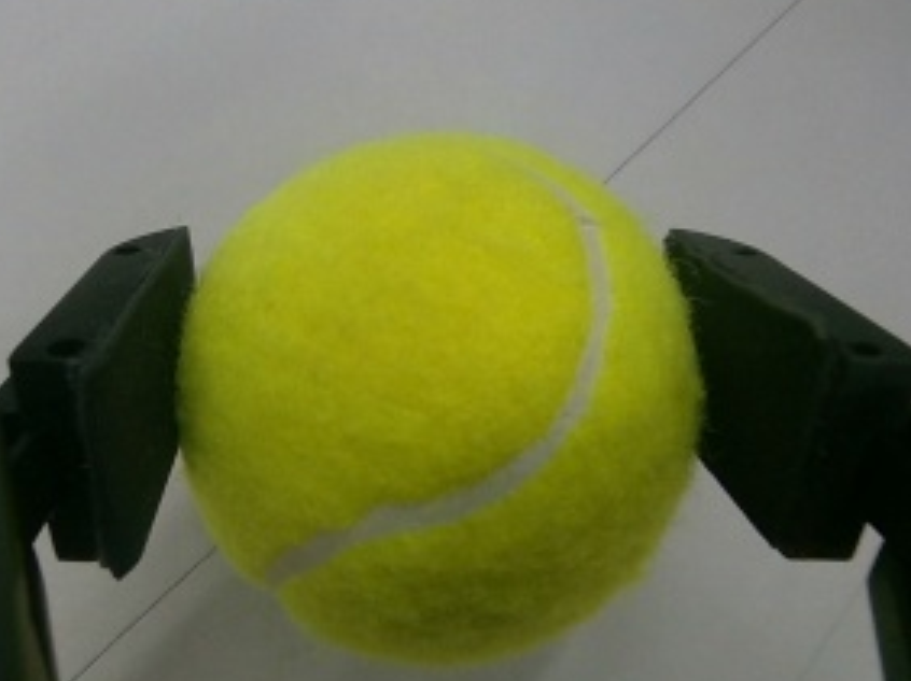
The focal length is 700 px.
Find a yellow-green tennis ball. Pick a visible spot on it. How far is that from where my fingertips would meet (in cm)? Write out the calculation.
Where the fingertips would meet: at (411, 308), depth: about 10.8 cm
Yellow-green tennis ball: at (440, 405), depth: about 5.6 cm
Ahead = object depth - fingertip depth = 5.6 - 10.8 = -5.2 cm
Right of the fingertips: about 0.0 cm
Down from the fingertips: about 1.0 cm
Straight-line distance = sqrt(ahead^2 + right^2 + down^2) = sqrt((-5.2)^2 + 0.0^2 + 1.0^2) = 5.3 cm
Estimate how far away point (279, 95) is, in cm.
16.0
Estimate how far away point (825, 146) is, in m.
0.172
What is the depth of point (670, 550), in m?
0.133
